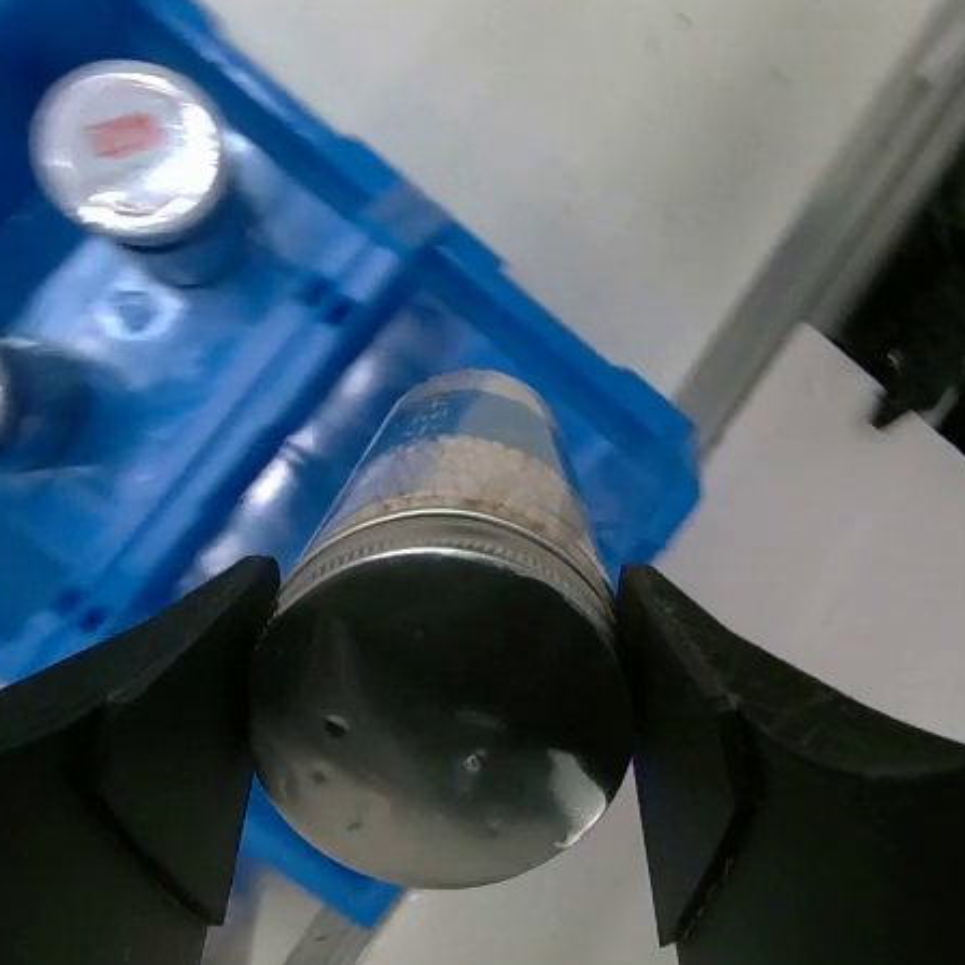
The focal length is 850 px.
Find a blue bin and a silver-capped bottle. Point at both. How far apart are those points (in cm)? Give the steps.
Blue bin: at (242, 390), depth: about 28.6 cm
Silver-capped bottle: at (132, 145), depth: about 28.8 cm
Offset across the image: about 9.3 cm
Depth offset = 28.8 - 28.6 = 0.2 cm
Straight-line distance = sqrt(offset across the image^2 + depth offset^2) = sqrt(9.3^2 + 0.2^2) = 9.3 cm
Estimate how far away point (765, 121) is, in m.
0.427
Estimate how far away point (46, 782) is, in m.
0.072
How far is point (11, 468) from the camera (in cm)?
33.8
